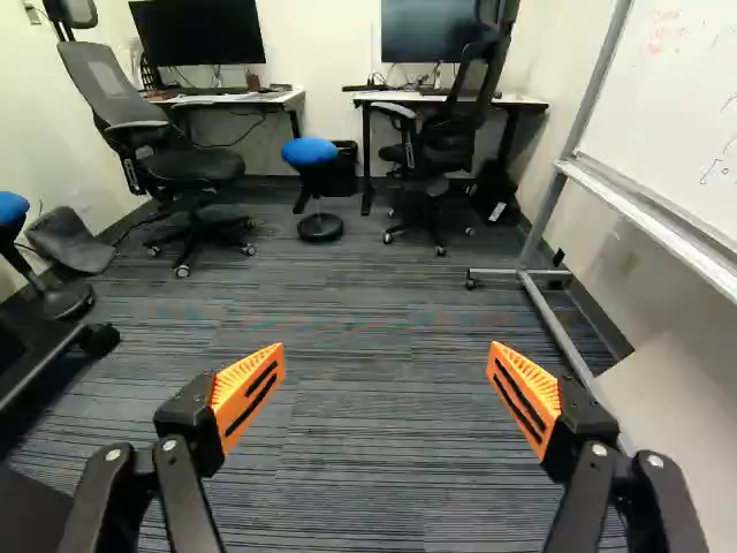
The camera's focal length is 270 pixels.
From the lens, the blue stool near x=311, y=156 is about 1.50 m away.
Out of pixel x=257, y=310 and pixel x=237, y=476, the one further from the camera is pixel x=257, y=310.
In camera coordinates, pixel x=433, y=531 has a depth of 0.75 m.
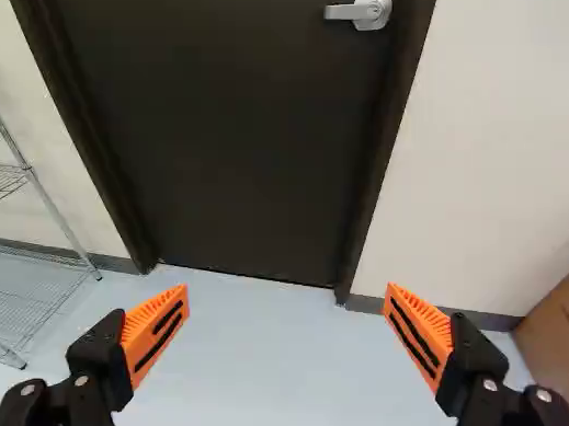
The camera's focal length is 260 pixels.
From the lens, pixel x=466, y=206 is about 0.77 m away.
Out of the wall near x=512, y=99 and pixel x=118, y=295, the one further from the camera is pixel x=118, y=295.
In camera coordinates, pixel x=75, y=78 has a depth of 0.75 m.
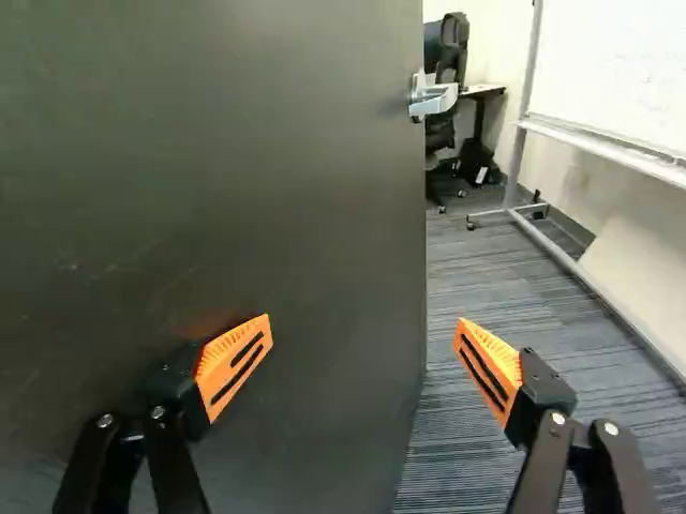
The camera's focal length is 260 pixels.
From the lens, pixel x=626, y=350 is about 0.99 m away.
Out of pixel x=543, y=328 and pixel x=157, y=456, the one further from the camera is pixel x=543, y=328.
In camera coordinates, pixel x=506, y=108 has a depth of 2.15 m.
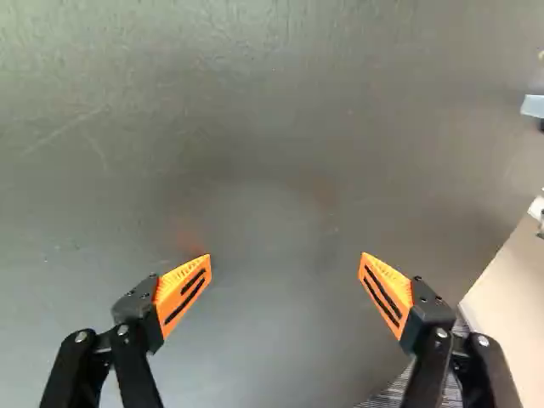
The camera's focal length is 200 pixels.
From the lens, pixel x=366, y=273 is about 0.17 m away.
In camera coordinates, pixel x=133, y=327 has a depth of 0.10 m.
